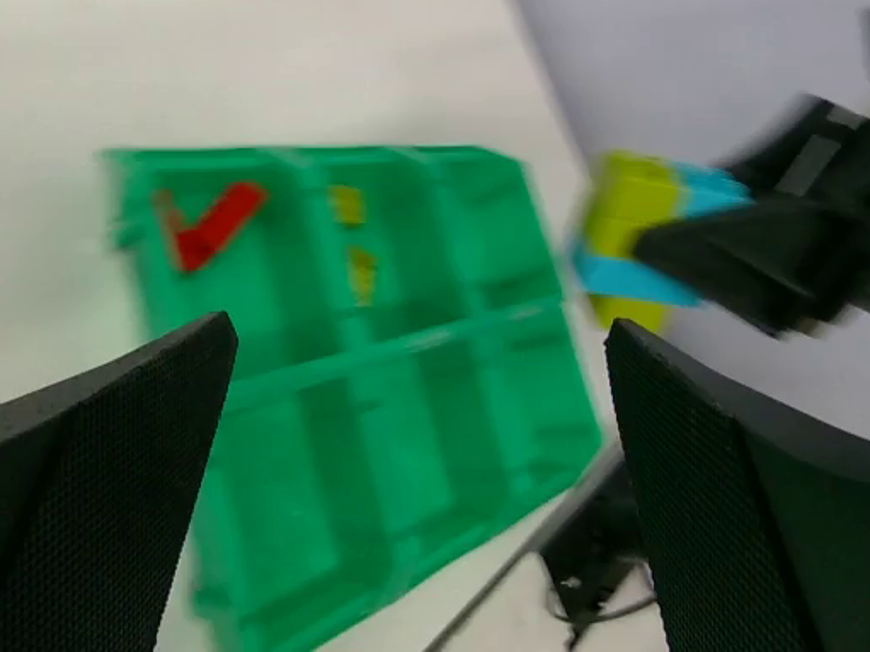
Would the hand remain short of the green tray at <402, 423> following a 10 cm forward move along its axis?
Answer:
yes
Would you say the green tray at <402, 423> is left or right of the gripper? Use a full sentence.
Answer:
To reach the green tray at <402, 423>, the hand has to go left.
